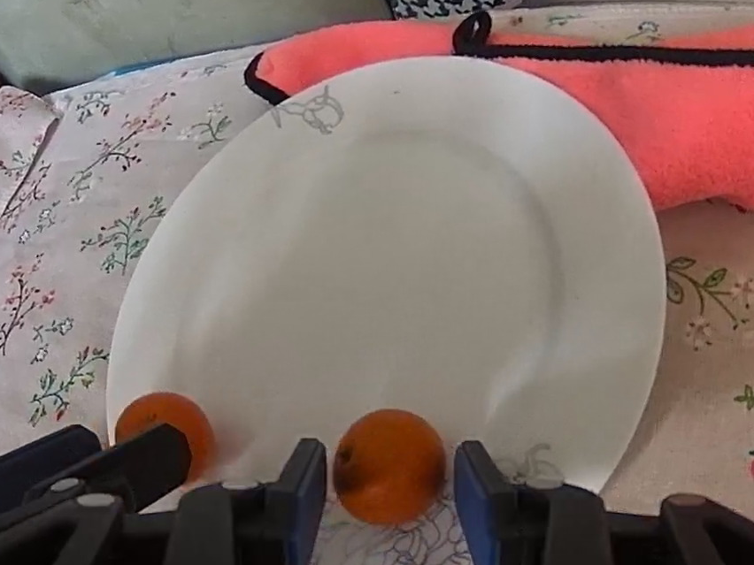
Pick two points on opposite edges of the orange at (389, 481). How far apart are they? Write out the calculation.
Real span ≈ 2.8 cm
Opposite edges: (389, 408), (389, 524)
Span in pixels = 524 - 408 = 116 px
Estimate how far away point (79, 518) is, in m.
0.081
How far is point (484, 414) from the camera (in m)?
0.185
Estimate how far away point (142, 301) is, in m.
0.260
